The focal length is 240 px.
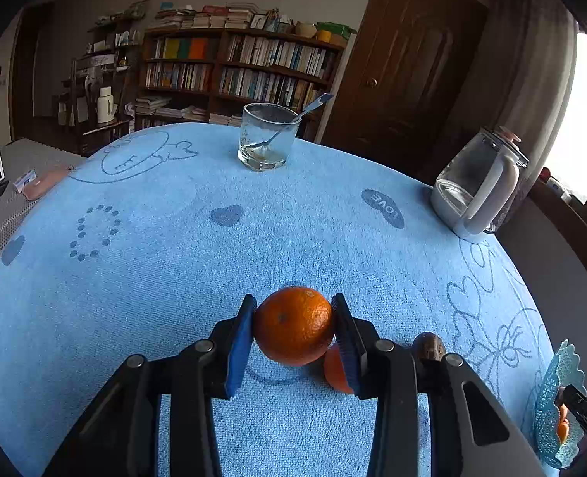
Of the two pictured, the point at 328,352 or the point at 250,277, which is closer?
the point at 328,352

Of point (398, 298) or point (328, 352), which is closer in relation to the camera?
point (328, 352)

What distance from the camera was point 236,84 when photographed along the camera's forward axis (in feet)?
4.643

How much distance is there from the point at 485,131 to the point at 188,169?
451 mm

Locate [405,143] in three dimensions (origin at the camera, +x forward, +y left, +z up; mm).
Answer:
(1570, -852, 727)

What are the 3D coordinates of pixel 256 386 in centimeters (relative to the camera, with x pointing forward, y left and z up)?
(12.4, 2.2, -9.0)

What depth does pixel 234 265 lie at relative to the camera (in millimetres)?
182

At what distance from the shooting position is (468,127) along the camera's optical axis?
998 millimetres

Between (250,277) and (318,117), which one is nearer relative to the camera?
(250,277)

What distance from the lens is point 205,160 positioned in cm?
28.1

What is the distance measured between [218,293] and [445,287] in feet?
0.780

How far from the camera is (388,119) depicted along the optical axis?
150.6cm

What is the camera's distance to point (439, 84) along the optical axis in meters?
1.205

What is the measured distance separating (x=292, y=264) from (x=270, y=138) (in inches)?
6.67

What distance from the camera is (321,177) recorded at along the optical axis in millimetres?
325

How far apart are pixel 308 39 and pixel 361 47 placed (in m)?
0.405

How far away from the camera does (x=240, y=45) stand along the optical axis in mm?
1221

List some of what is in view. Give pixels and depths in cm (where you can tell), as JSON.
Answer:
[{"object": "mandarin", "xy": [293, 325], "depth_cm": 9.9}, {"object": "spoon", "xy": [296, 117], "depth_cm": 26.1}, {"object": "glass kettle", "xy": [479, 185]}, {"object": "drinking glass", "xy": [267, 137]}, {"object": "table", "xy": [142, 294], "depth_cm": 14.0}]
